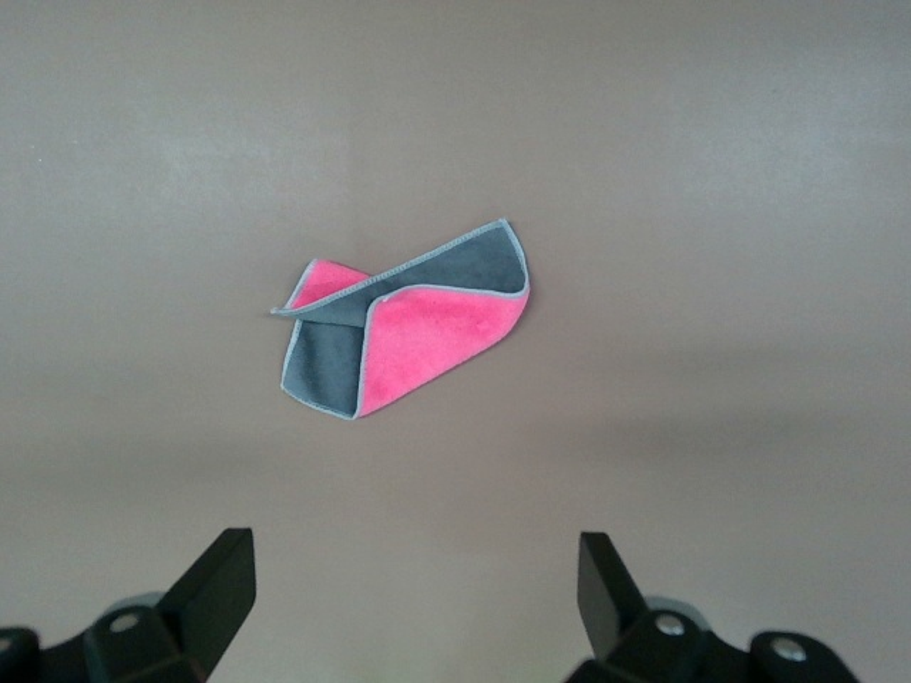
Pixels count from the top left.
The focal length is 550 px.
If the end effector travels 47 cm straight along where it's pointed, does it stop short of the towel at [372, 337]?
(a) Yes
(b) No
(b) No
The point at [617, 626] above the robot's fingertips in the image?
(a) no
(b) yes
(a) no
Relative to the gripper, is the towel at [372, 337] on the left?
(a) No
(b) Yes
(b) Yes
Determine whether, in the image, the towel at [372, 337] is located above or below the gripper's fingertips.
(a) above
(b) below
(a) above
